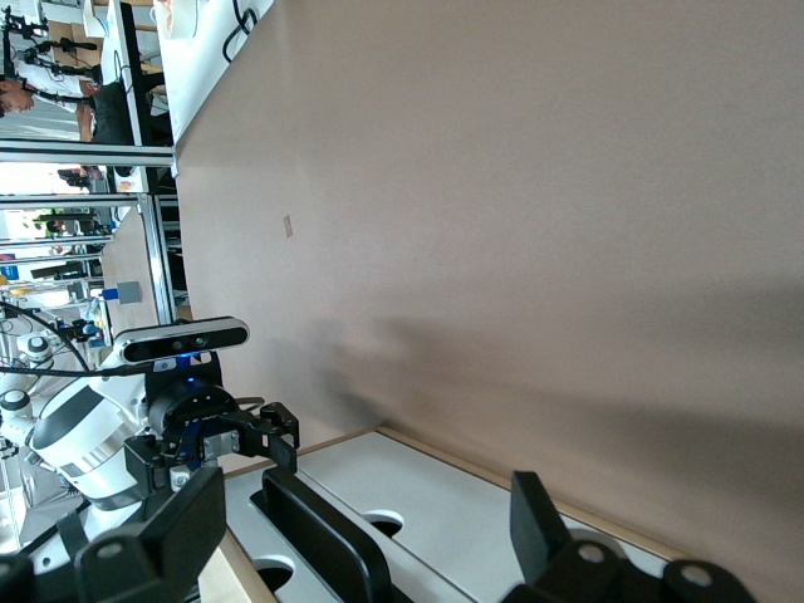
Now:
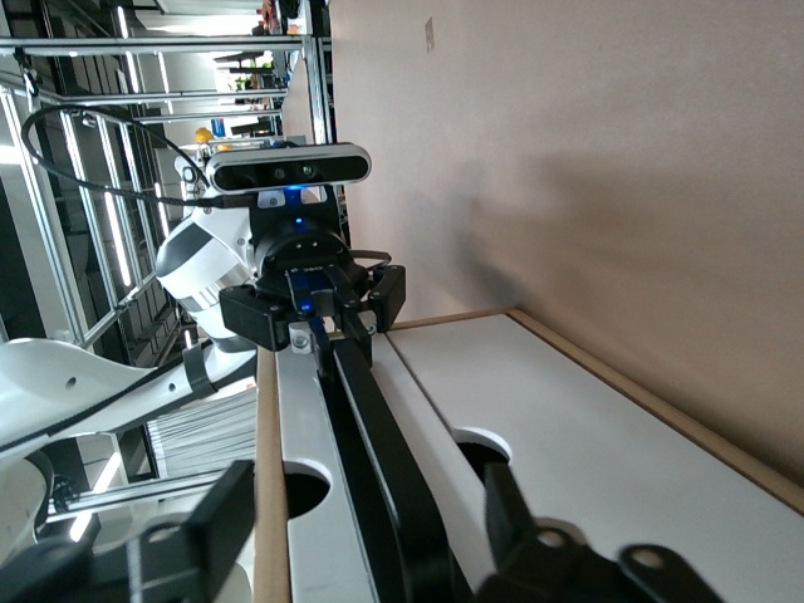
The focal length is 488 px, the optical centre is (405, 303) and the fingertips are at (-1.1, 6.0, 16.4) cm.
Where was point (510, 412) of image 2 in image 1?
[396, 496]
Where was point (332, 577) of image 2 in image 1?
out of view
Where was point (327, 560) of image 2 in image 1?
out of view
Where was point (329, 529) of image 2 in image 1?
[308, 594]
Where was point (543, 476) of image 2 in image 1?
[425, 528]
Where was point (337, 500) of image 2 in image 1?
[303, 573]
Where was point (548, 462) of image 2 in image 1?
[426, 520]
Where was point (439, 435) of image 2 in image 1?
[355, 519]
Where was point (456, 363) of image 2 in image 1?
[351, 472]
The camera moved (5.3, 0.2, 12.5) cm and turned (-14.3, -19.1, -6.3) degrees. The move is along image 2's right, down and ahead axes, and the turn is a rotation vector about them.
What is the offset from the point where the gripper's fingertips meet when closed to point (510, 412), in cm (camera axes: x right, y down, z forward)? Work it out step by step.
Match in image 1: (396, 496)
Lens distortion: small
Corrected for the turn = (396, 496) rotated by (14.3, 19.1, 6.3) degrees = (545, 377)
Shift in x = 545 − 510 = 35 px
Pixels from centre = 545 − 405 = 140 px
Depth = (focal length × move right − pixels from centre × move ahead) ÷ shift = (488 × 5.3 − 140 × 12.5) ÷ 35 = (2586.4 − 1750) ÷ 35 = 836.4 ÷ 35 = 23.9 cm
Right of the camera = (x − centre x) × depth ÷ focal length = (510 − 405) × 23.9 ÷ 488 = 5.1 cm
Down from the camera = (y − centre y) × depth ÷ focal length = (412 − 303) × 23.9 ÷ 488 = 5.3 cm
From the fingertips = (right, down, depth) − fingertips = (5.1, 5.3, 23.9) − (-1.1, 6.0, 16.4) = (6.2, -0.7, 7.5) cm
If I closed now, would that point be between the fingertips? no
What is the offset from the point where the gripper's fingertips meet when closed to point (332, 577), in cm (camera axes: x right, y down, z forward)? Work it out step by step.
Match in image 1: out of view, so can't triangulate
Estimated depth ≈ 15.0 cm
Right of the camera = (x − centre x) × depth ÷ focal length = (332 − 405) × 15.0 ÷ 488 = -2.2 cm
Down from the camera = (y − centre y) × depth ÷ focal length = (577 − 303) × 15.0 ÷ 488 = 8.4 cm
From the fingertips = (right, down, depth) − fingertips = (-2.2, 8.4, 15.0) − (-1.1, 6.0, 16.4) = (-1.1, 2.4, -1.4) cm
If I closed now, would that point be between the fingertips? no
